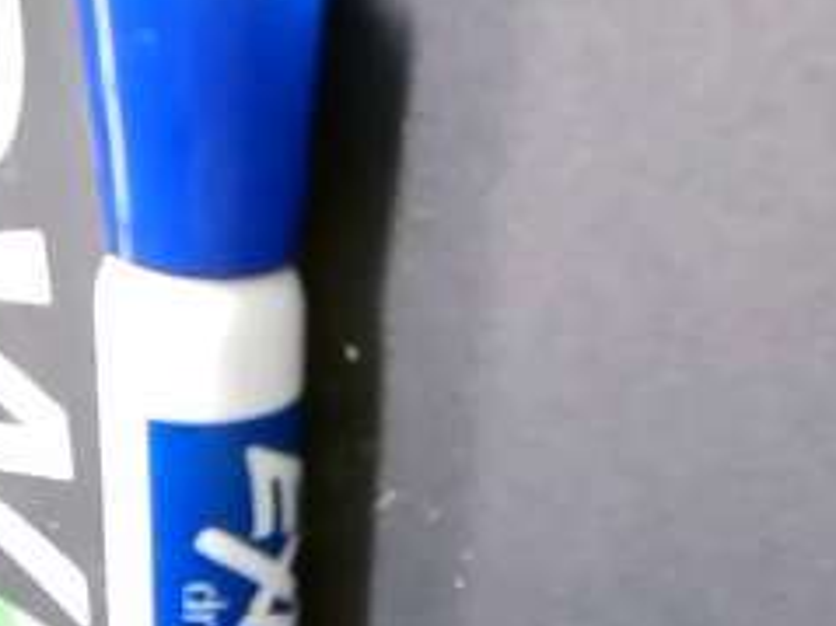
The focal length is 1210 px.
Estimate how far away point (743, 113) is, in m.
0.08
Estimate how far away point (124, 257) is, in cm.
9.4
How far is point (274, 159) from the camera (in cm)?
9.0
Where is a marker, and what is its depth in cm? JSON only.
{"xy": [201, 22], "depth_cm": 8.3}
